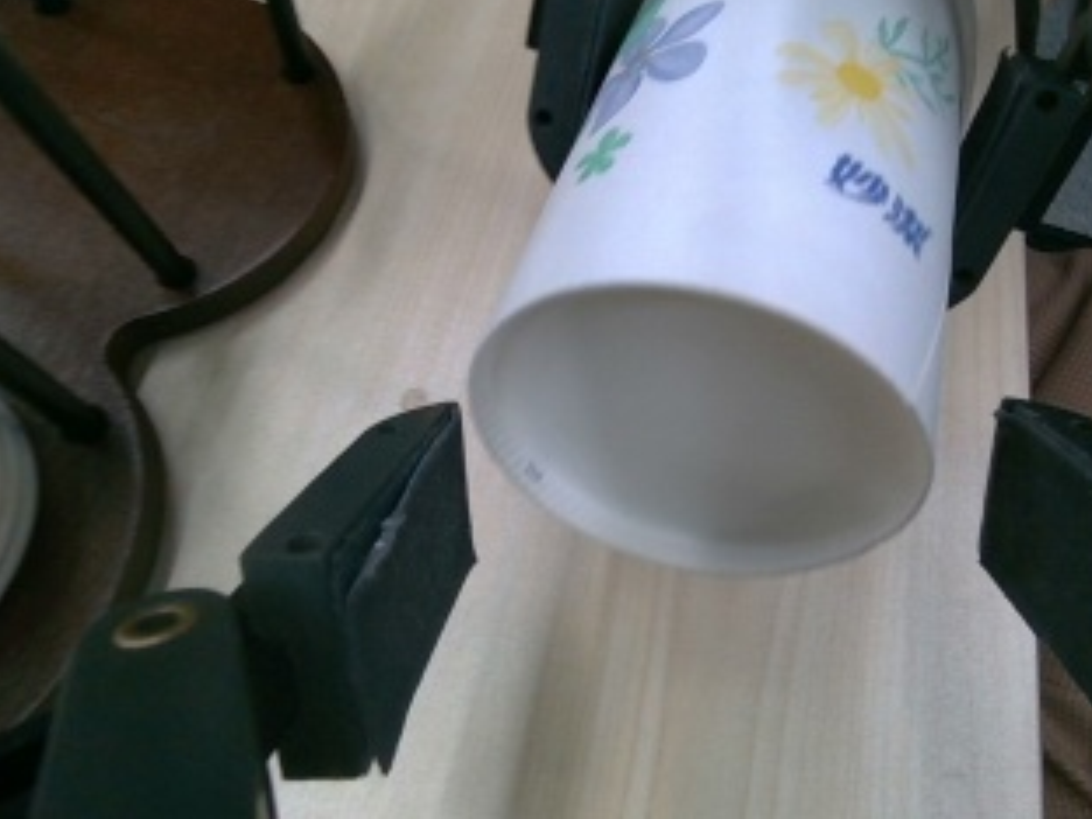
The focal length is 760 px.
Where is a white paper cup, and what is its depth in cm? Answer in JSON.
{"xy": [701, 372], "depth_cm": 7.9}
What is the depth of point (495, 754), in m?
0.15
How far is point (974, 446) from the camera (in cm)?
18.9
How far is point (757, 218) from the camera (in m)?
0.07
